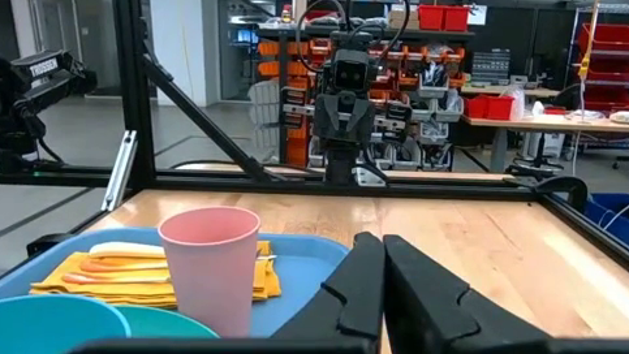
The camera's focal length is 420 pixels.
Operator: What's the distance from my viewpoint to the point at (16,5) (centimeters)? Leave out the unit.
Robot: 494.8
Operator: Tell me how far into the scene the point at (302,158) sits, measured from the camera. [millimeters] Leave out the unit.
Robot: 2864
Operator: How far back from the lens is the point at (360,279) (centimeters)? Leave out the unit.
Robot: 7.7
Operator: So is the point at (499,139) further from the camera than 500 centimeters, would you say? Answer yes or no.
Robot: No.
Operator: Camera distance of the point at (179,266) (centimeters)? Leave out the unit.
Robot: 34.2
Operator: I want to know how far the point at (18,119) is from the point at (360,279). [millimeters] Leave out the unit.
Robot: 855
